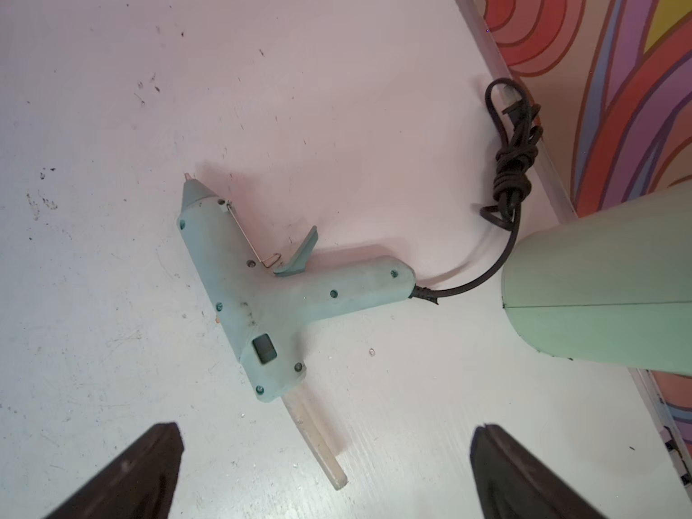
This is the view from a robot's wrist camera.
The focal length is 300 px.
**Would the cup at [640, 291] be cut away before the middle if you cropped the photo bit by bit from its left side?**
no

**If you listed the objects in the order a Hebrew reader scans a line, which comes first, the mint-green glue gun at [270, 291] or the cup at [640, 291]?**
the cup

